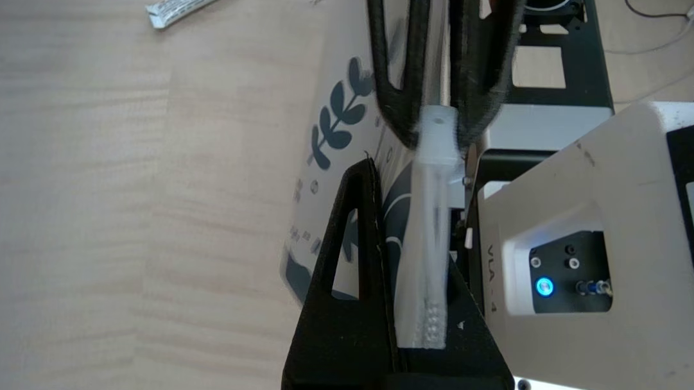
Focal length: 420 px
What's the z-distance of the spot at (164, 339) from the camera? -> 21.3cm.
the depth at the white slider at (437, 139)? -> 7.8cm.
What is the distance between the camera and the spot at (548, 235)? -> 32.3cm.
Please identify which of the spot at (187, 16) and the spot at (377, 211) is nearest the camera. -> The spot at (377, 211).
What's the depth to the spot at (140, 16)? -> 26.3cm.
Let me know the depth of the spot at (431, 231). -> 7.8cm.
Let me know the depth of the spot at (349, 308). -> 8.2cm.
